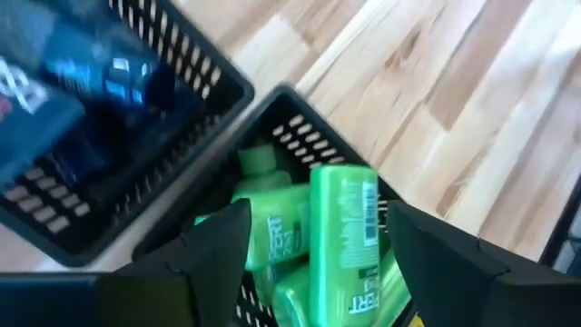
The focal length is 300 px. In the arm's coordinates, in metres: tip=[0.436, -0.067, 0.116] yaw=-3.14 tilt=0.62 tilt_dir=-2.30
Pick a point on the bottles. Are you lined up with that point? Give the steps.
Bottles: at (344, 228)
Where the gripper would land, going straight down: (270, 211)
Gap right in the picture ≈ 0.029 m
Gap up in the picture ≈ -0.008 m
Picture right, in the arm's axes = (cos(yaw), sin(yaw)) = (cos(-3.14), sin(-3.14)) = (-1.000, -0.002)
Picture up, in the arm's axes = (-sin(yaw), cos(yaw)) = (0.002, -1.000)
Move = gap right * picture right + gap up * picture up = 0.029 * (-1.000, -0.002) + (-0.008) * (0.002, -1.000) = (-0.029, 0.008) m
Goal = tip + move = (0.436, -0.067) + (-0.029, 0.008) = (0.407, -0.059) m
Distance to move = sqrt((-0.029)^2 + 0.008^2) = 0.030 m
Lined up (within 0.02 m)? 0.030 >= 0.02, so no
